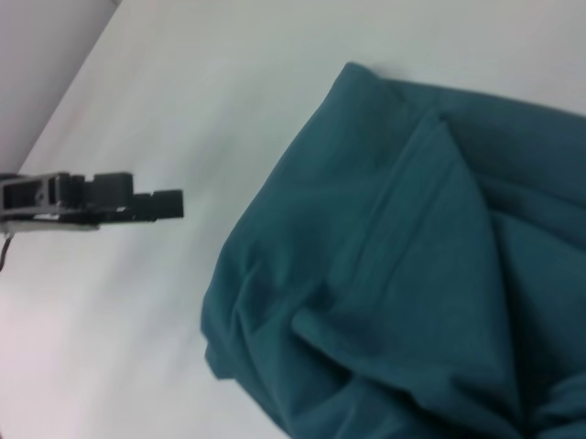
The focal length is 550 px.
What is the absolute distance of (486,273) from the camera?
0.852 ft

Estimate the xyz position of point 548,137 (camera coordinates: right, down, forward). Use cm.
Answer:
(13.4, -4.5, 29.9)

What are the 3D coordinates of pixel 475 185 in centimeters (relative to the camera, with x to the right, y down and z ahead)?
(9.2, -1.9, 28.9)

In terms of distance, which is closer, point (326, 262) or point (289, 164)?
point (326, 262)

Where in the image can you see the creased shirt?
(394, 303)

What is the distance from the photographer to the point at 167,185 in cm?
48.8

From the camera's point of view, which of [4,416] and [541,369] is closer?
[541,369]

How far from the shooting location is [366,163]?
34.8 centimetres

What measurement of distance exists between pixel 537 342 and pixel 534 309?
1.5cm

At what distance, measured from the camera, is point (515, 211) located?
291 mm

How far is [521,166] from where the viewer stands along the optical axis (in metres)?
0.302

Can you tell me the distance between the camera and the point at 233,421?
0.365m

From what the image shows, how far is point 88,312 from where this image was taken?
495 mm

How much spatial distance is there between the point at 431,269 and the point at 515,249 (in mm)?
40

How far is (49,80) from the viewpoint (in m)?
0.686

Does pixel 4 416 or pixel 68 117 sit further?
pixel 68 117

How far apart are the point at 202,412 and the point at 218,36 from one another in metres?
0.333

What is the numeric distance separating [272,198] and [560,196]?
168 mm
